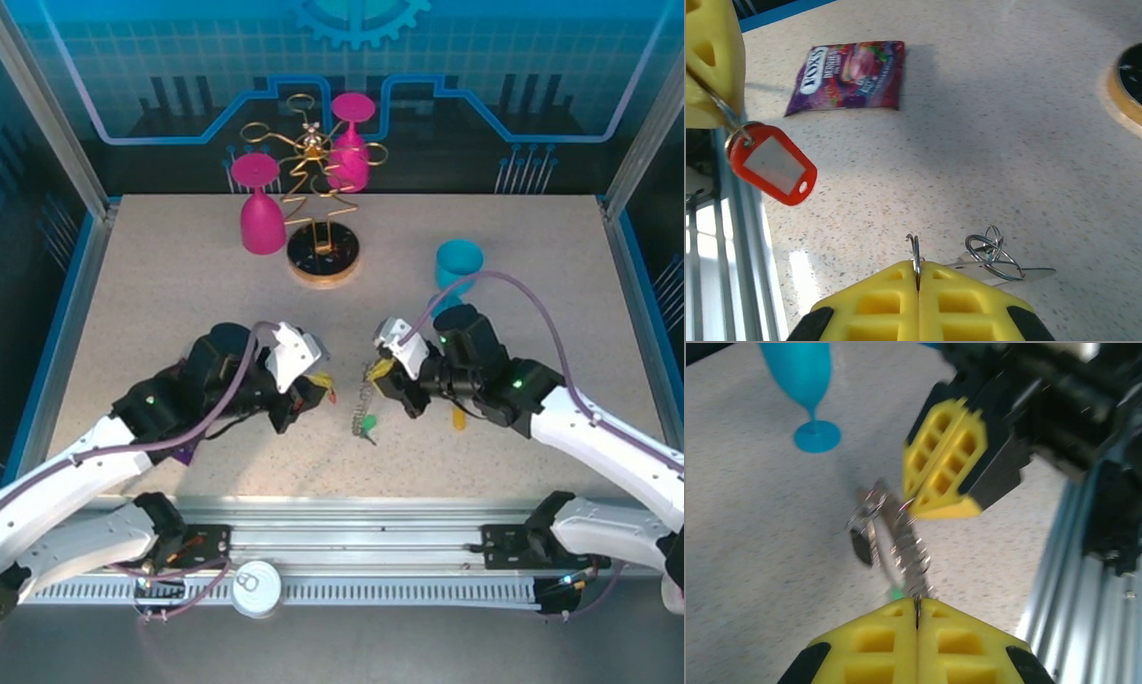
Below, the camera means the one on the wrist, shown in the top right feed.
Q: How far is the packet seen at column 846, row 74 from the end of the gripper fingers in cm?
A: 35.5
